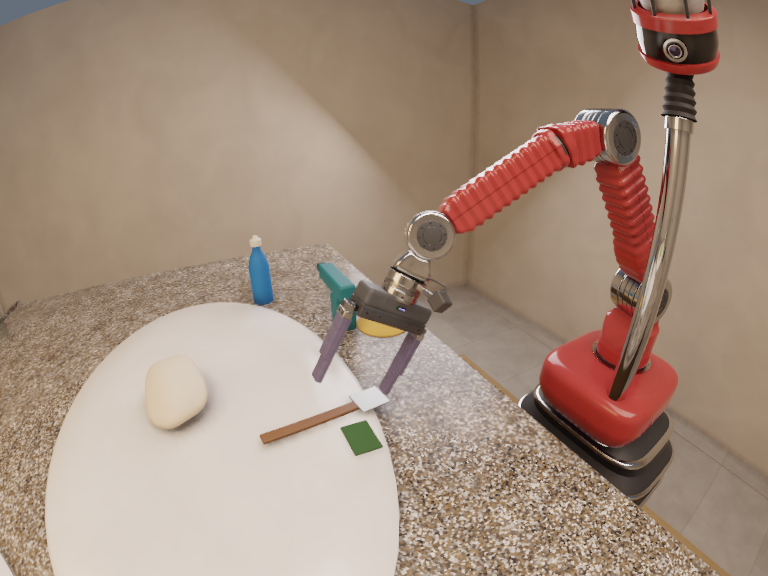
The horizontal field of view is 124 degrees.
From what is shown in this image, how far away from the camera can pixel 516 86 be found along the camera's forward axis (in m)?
2.23

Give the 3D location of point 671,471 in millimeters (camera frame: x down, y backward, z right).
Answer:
(913, -1194, 1430)

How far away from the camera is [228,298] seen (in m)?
1.11

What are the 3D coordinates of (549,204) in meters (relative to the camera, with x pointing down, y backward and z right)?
(-0.583, -2.258, 1.156)

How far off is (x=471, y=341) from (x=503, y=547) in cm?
209.5

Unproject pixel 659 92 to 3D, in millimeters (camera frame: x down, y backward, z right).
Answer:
(-1051, -1303, 1481)

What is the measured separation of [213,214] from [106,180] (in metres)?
0.80

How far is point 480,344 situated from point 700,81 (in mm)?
2155

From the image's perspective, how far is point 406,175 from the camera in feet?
8.75

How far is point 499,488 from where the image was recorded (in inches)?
18.65

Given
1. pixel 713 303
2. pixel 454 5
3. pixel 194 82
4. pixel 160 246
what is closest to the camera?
pixel 713 303

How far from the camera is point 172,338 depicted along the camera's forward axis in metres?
0.83

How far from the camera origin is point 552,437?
0.56m

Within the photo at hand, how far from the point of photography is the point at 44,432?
47.9 centimetres

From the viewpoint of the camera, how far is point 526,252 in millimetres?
2560

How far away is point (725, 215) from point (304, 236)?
8.608ft

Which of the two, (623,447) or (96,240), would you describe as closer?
(623,447)

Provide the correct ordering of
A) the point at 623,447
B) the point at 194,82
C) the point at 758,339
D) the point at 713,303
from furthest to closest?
the point at 194,82, the point at 713,303, the point at 758,339, the point at 623,447

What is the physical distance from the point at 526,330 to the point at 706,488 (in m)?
1.72

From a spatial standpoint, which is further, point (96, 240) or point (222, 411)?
point (96, 240)

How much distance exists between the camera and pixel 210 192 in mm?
2084

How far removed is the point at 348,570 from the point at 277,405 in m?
0.35

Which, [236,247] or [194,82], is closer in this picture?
[194,82]
